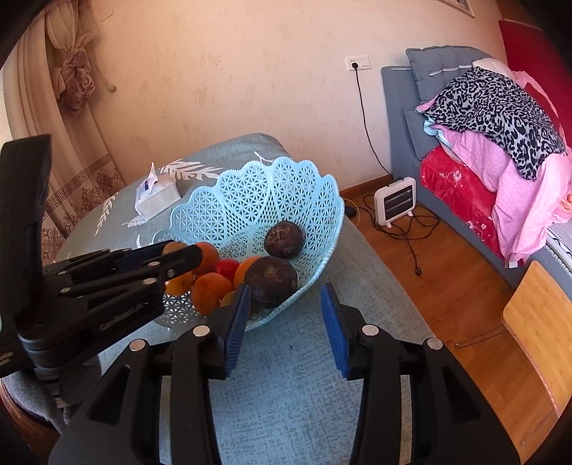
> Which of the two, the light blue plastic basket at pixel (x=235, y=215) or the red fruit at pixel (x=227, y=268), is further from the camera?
light blue plastic basket
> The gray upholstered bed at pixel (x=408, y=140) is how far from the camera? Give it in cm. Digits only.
112.8
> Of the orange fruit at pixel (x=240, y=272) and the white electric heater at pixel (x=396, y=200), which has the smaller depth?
orange fruit
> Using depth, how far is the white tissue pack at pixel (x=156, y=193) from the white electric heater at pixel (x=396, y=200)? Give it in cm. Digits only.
119.5
